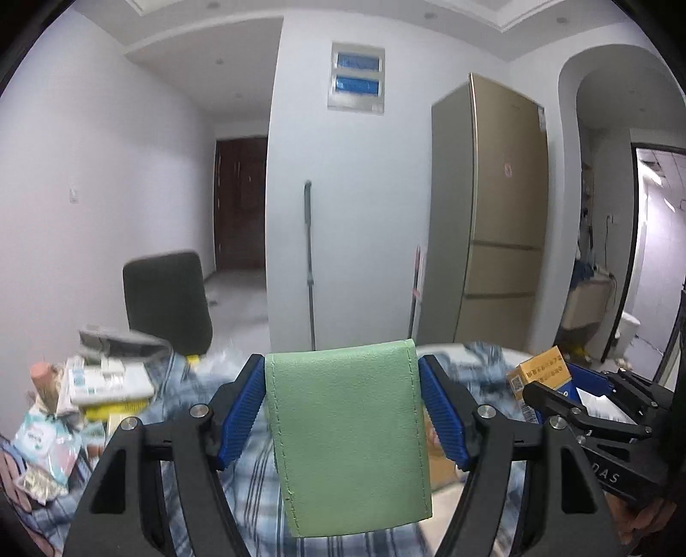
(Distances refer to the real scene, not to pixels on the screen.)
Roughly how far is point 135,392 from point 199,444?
17.01 inches

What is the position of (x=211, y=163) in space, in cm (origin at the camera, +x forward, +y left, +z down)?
(332.7, 199.9, -191.1)

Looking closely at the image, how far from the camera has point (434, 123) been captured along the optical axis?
125.7 centimetres

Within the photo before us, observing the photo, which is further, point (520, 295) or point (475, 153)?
point (520, 295)

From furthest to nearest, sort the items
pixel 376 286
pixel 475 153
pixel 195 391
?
pixel 376 286, pixel 475 153, pixel 195 391

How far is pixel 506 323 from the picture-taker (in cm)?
119.9

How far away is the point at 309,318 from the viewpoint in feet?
5.113

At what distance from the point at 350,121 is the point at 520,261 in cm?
117.2

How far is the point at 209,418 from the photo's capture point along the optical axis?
67mm

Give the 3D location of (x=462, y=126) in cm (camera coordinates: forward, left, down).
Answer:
(98.2, -56.7, -77.2)

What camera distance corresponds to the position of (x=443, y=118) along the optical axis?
44.81 inches

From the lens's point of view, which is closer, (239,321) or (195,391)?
(195,391)

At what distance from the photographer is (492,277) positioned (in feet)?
3.620

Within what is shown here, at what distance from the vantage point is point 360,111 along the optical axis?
1243mm

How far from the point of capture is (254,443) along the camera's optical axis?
12.93 inches

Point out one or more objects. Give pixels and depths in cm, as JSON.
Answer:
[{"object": "cigarette pack", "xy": [542, 375], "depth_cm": 15.0}, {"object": "mop handle", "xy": [309, 273], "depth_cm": 146.5}, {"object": "green stitched wallet", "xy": [350, 437], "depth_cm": 9.7}, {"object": "dark chair", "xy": [167, 302], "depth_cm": 87.2}, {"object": "gold fridge", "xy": [493, 214], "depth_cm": 100.8}]

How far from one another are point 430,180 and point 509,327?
95.6 cm

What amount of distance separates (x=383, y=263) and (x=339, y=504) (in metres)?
1.480
